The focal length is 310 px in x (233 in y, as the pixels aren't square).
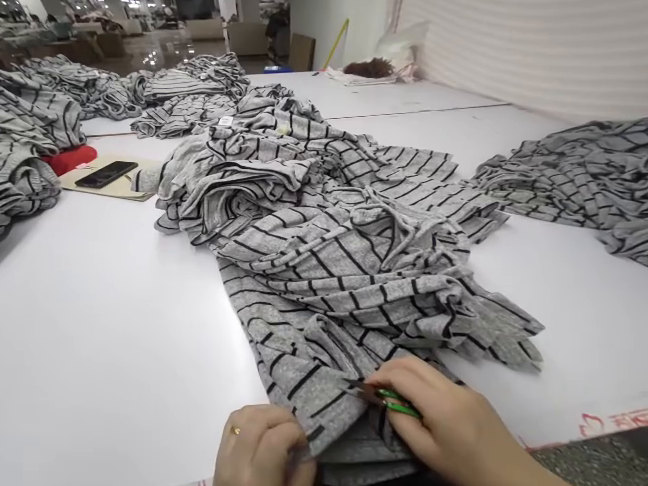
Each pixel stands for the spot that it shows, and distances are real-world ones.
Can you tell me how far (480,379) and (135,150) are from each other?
1.062 meters

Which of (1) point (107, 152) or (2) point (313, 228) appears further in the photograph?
(1) point (107, 152)

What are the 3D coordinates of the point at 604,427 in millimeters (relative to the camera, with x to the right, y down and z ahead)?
(284, 248, 403)

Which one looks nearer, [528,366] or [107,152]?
[528,366]

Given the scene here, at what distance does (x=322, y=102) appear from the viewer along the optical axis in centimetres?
144.7

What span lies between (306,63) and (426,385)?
359.5 cm

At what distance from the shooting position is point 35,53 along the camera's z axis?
19.807ft

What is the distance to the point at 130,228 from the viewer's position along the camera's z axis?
1.981 feet

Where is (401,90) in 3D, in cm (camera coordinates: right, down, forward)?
(41.2, -109.4, 162.9)

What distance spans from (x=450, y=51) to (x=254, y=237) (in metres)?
1.854

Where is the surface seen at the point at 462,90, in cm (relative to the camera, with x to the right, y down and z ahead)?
(68.6, -102.9, 156.9)

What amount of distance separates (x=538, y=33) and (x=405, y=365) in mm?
1706

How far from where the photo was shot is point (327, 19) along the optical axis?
245.5 centimetres

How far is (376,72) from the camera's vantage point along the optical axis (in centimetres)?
166.3

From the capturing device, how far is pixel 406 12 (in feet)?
5.621

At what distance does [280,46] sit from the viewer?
624.5 centimetres

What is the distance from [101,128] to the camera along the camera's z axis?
1.028m

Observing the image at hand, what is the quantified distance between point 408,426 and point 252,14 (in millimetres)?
10449

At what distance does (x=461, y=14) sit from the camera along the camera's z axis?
1.391 metres

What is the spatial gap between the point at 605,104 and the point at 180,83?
1.592m
